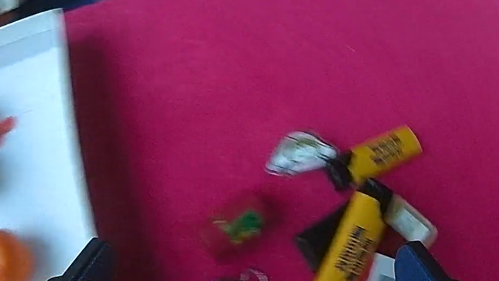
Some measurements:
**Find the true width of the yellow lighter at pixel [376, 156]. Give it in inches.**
1.0

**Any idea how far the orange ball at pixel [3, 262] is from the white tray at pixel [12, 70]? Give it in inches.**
6.5

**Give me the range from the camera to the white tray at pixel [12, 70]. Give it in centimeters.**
22.4

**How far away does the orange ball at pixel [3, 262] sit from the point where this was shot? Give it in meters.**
0.147

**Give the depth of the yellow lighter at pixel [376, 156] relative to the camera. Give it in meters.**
0.223

